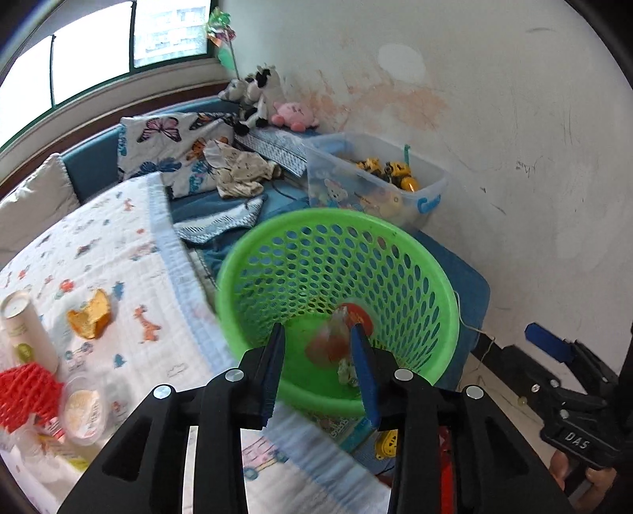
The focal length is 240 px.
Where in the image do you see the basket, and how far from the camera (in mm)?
(396, 241), 331 mm

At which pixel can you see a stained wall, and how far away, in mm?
[495, 119], 463 mm

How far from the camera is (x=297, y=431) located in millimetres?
158

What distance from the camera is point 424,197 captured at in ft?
1.873

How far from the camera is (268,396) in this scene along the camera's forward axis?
2.92 inches

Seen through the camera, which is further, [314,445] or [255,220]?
[255,220]

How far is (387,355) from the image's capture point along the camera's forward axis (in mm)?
93

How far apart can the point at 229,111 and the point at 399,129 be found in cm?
88.5

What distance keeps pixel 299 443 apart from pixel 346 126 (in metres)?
1.065

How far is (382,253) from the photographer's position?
35.3 centimetres

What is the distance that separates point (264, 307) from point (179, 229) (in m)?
0.578

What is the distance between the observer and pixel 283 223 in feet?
1.031

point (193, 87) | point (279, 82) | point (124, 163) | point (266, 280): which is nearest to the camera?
point (266, 280)

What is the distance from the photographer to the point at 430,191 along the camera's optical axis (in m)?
0.578

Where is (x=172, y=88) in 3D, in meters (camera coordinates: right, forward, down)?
(-1.036, 1.161, -1.307)

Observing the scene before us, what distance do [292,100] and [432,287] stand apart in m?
1.187

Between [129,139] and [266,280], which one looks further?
[129,139]

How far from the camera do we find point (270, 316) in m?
0.394

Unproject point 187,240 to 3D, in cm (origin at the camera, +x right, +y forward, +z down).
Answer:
(-41.1, 70.4, -9.4)

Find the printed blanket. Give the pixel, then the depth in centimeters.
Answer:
(119, 245), 27.3 centimeters
